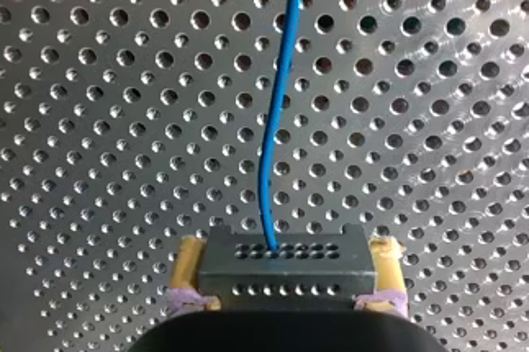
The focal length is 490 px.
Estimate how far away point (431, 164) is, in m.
0.267
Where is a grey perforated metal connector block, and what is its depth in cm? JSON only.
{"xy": [310, 275], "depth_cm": 10.9}
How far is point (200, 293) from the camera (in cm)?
11.3
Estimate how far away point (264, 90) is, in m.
0.252
